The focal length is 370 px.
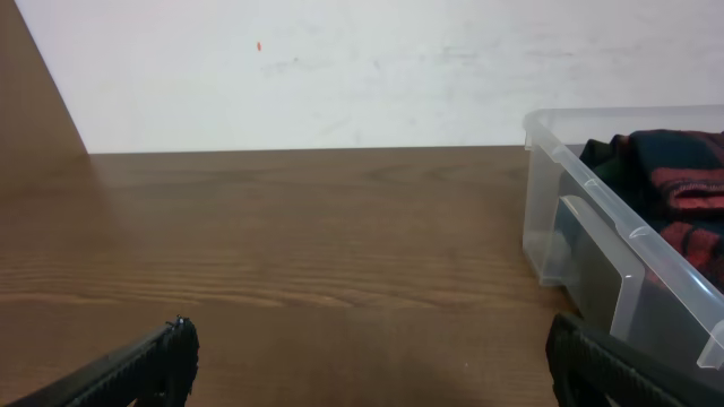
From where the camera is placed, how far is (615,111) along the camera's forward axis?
33.2cm

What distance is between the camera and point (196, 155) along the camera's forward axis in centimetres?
62.4

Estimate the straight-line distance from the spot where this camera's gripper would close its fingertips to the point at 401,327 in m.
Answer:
0.216

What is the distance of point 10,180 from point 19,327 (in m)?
0.351

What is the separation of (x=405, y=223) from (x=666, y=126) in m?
0.264

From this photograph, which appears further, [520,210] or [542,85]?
[542,85]

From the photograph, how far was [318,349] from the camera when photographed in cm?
28.3

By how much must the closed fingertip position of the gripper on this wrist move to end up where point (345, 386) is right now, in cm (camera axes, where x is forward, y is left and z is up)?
(16.1, 1.2, -9.4)

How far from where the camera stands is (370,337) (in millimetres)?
291

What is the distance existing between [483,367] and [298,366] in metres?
0.135

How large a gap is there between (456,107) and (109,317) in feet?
1.665

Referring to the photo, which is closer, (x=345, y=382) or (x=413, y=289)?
(x=345, y=382)

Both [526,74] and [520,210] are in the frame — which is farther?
[526,74]

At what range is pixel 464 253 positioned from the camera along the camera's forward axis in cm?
37.3

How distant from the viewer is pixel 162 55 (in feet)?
1.815

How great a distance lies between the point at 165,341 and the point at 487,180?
0.474 metres

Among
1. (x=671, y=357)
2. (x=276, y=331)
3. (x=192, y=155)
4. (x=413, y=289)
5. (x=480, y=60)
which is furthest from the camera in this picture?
(x=192, y=155)

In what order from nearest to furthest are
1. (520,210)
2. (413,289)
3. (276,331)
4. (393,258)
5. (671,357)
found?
1. (671,357)
2. (276,331)
3. (413,289)
4. (393,258)
5. (520,210)

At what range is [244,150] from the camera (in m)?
0.629

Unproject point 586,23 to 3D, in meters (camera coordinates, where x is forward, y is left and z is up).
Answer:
(0.502, -0.307, 0.250)

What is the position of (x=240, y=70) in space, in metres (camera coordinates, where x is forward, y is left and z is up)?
(0.557, 0.189, 0.204)

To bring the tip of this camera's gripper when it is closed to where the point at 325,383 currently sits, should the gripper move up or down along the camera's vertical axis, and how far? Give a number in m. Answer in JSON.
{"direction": "down", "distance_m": 0.093}

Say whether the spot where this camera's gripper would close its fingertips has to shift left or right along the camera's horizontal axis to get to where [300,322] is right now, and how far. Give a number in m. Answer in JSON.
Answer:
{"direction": "left", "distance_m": 0.053}

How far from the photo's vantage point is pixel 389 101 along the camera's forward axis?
0.568 m

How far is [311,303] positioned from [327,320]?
0.025 metres

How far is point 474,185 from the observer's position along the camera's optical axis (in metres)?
0.492

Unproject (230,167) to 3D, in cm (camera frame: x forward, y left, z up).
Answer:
(57.3, 21.0, 5.7)
